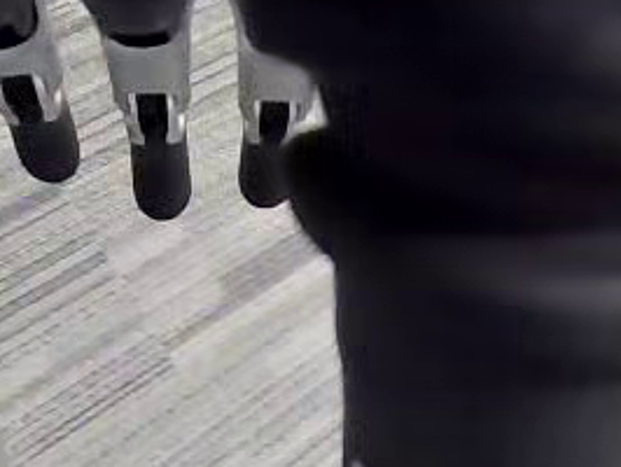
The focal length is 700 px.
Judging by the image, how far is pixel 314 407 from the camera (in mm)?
598

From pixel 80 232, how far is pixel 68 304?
57 mm

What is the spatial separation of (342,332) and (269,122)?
0.085 meters

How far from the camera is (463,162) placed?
5.5cm

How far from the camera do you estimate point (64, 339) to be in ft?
1.679

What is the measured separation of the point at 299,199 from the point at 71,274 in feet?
1.619

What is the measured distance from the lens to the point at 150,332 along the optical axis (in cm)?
54.4

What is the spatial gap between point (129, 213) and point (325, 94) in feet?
1.679

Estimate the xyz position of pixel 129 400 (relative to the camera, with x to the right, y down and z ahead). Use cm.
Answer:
(-13.9, 12.9, 52.7)

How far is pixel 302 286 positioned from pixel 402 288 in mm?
557

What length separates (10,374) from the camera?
1.609ft

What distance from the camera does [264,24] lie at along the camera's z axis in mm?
62

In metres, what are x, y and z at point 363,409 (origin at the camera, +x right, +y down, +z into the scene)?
(0.005, 0.017, 0.066)

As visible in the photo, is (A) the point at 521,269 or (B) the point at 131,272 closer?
(A) the point at 521,269

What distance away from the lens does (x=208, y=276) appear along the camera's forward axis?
1.884 ft

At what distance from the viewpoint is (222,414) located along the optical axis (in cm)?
55.9

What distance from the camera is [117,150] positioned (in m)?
0.556

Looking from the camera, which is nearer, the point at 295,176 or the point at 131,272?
the point at 295,176

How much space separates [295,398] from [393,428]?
21.31 inches

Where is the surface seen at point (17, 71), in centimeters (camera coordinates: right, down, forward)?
(-6.0, -3.3, 14.4)
